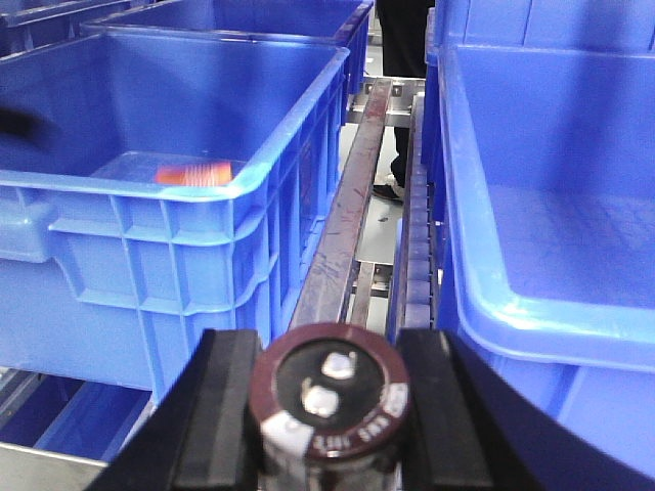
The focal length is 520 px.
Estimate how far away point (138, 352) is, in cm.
31.2
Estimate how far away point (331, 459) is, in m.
0.076
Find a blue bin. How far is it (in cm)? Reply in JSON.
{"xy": [549, 142], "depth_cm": 57.9}
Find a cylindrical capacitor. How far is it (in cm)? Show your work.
Location: (331, 383)
Endpoints: (250, 407), (407, 407)
Apparent span = 407 - 250 = 157 px
True span ~ 2.5 cm
Depth = focal length * true span / apparent span = 520 * 2.5 / 157 = 8.3 cm
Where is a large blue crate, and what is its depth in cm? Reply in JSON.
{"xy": [121, 265], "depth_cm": 27.8}
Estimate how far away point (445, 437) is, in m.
0.081
